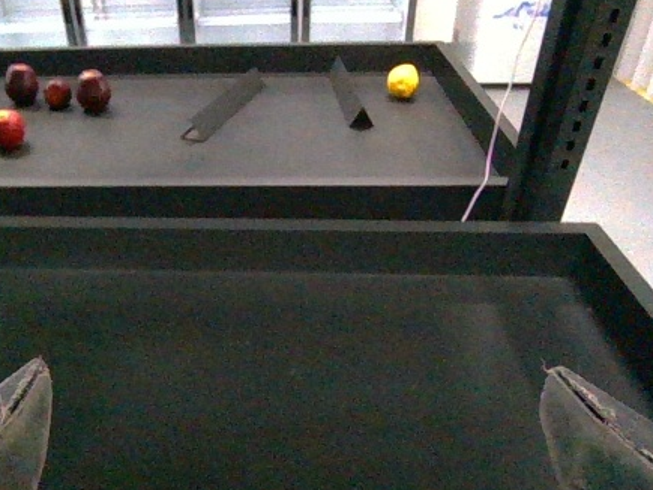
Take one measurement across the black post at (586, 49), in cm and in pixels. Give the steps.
True size ≈ 8.5 cm
Edges: (546, 34), (616, 60)
Apparent size = √((616 - 546)² + (60 - 34)²) = 75 px
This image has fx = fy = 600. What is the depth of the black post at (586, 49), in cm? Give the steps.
Depth = focal length × true size / apparent size = 600 × 8.5 / 75 = 68.0 cm
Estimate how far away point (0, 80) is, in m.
1.542
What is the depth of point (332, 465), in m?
0.554
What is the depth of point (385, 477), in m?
0.540
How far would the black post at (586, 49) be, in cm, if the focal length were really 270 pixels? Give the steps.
Depth = focal length × true size / apparent size = 270 × 8.5 / 75 = 30.6 cm
